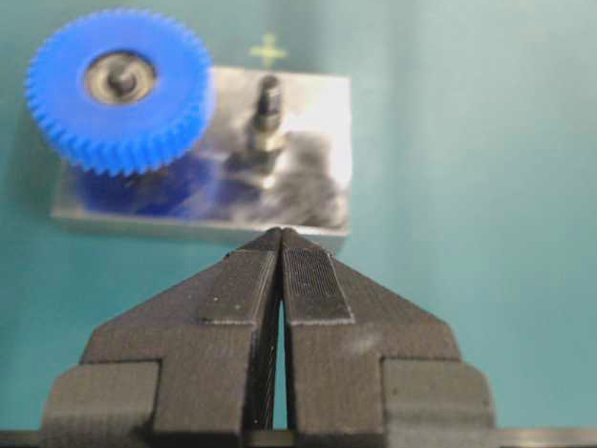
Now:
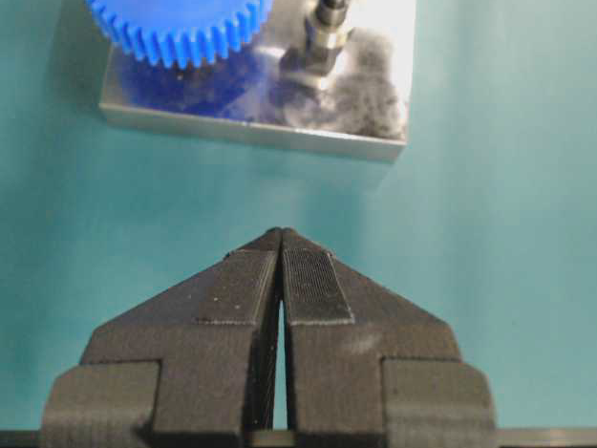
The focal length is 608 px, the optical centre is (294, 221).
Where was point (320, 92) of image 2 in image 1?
[263, 190]
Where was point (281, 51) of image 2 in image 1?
[224, 155]
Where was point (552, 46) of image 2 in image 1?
[476, 138]
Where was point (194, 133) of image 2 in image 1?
[145, 235]
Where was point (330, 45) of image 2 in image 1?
[268, 148]
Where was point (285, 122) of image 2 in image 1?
[232, 219]
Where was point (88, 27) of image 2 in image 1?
[42, 141]
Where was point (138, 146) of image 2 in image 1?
[90, 250]
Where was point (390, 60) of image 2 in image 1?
[327, 158]
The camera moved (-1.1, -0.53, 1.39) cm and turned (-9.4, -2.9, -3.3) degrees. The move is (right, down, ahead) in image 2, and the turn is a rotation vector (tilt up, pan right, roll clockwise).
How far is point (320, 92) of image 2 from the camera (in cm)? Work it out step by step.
Same point in image 1: (263, 190)
Lens distortion: small
With the camera's turn undone = (263, 190) rotated by (9.4, 2.9, 3.3) degrees = (298, 87)
Disparity in x = 298 − 320 = -22 px
Pixels from centre = 298 − 294 = 4 px
Depth = (focal length × move right − pixels from centre × move ahead) / disparity = (608 × (-1.1) − 4 × 1.39) / (-22) = (-668.8 − 5.56) / (-22) = -674.36 / (-22) = 30.7 cm
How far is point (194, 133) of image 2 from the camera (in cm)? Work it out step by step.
Same point in image 1: (145, 235)
Lens distortion: small
With the camera's turn undone = (145, 235) rotated by (9.4, 2.9, 3.3) degrees = (178, 127)
Disparity in x = 178 − 194 = -16 px
Pixels from centre = 178 − 294 = -116 px
Depth = (focal length × move right − pixels from centre × move ahead) / disparity = (608 × (-1.1) − (-116) × 1.39) / (-16) = (-668.8 − (-161.24)) / (-16) = -507.56 / (-16) = 31.7 cm
